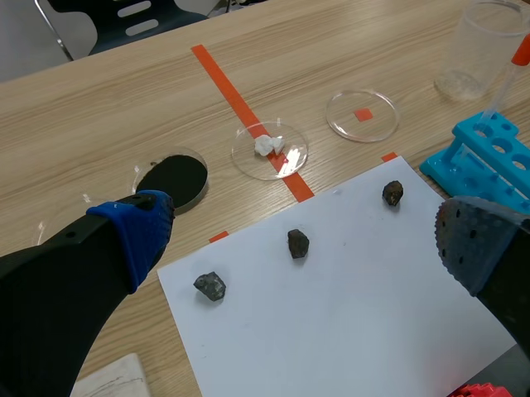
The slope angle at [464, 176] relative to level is 2 degrees.
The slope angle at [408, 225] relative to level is 2 degrees.
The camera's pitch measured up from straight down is 32 degrees.
